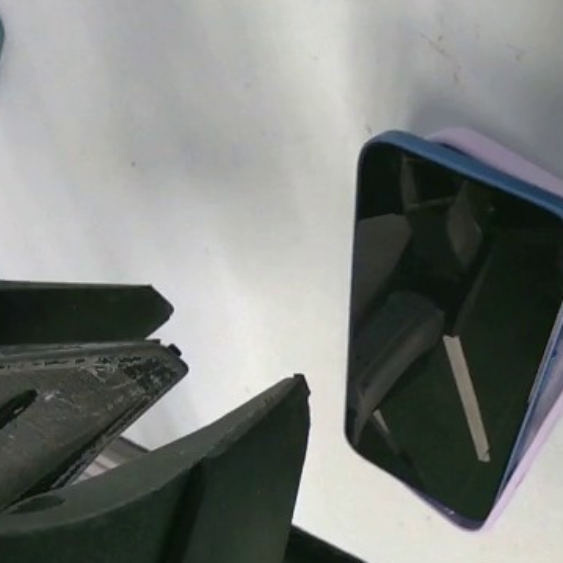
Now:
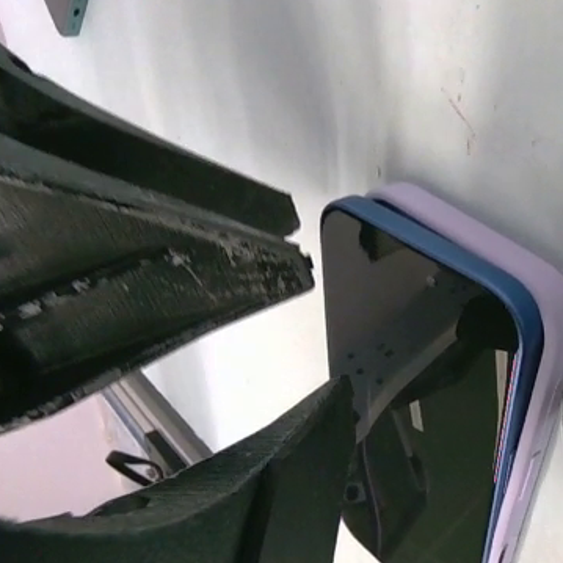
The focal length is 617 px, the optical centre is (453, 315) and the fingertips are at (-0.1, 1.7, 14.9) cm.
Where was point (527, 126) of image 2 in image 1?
[508, 44]
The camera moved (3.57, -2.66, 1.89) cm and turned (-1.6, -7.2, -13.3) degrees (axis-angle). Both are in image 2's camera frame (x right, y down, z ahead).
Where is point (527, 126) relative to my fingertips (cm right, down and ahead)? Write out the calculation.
Same point in image 1: (508, 44)
Lens distortion: small
With the camera's turn undone = (508, 44) rotated by (1.6, 7.2, 13.3) degrees = (654, 46)
Shift in x = 654 − 527 = 127 px
Pixels from centre = 654 − 453 = 201 px
Depth = (focal length × move right − pixels from centre × move ahead) ÷ shift = (617 × 3.57 − 201 × 1.89) ÷ 127 = (2202.69 − 379.89) ÷ 127 = 1822.8 ÷ 127 = 14.4 cm
Right of the camera = (x − centre x) × depth ÷ focal length = (527 − 453) × 14.4 ÷ 617 = 1.7 cm
Down from the camera = (y − centre y) × depth ÷ focal length = (126 − 315) × 14.4 ÷ 617 = -4.4 cm
From the fingertips = (right, down, depth) − fingertips = (1.7, -4.4, 14.4) − (-0.1, 1.7, 14.9) = (1.8, -6.1, -0.5) cm
Would closing now pinch that exact spot? no
